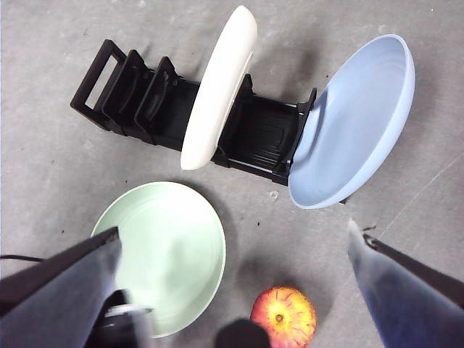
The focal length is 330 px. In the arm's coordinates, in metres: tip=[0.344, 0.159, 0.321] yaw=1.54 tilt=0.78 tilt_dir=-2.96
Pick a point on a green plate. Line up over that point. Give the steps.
Green plate: at (171, 233)
Going straight down, the gripper lands at: (283, 283)
Gap right in the image ~ -0.153 m
Gap up in the image ~ 0.066 m
Image right, in the arm's axes = (cos(yaw), sin(yaw)) = (cos(1.54), sin(1.54)) = (0.031, 1.000)
Image up, in the arm's axes = (-sin(yaw), cos(yaw)) = (-1.000, 0.031)
Move = gap right * image right + gap up * image up = -0.153 * (0.031, 1.000) + 0.066 * (-1.000, 0.031) = (-0.071, -0.151) m
New position = tip + move = (0.344, 0.159) + (-0.071, -0.151) = (0.273, 0.008) m
Distance to move = sqrt((-0.071)**2 + (-0.151)**2) = 0.167 m
Lined up before the move (within 0.02 m)? 0.167 >= 0.02, so no
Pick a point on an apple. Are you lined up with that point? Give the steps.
Apple: at (283, 311)
Going straight down, the gripper lands at: (283, 283)
Gap right in the image ~ 0.002 m
Gap up in the image ~ -0.031 m
Image right, in the arm's axes = (cos(yaw), sin(yaw)) = (cos(1.54), sin(1.54)) = (0.031, 1.000)
Image up, in the arm's axes = (-sin(yaw), cos(yaw)) = (-1.000, 0.031)
Move = gap right * image right + gap up * image up = 0.002 * (0.031, 1.000) + (-0.031) * (-1.000, 0.031) = (0.031, 0.001) m
New position = tip + move = (0.344, 0.159) + (0.031, 0.001) = (0.375, 0.160) m
Distance to move = sqrt(0.031**2 + 0.001**2) = 0.031 m
Lined up (within 0.02 m)? 0.031 >= 0.02, so no
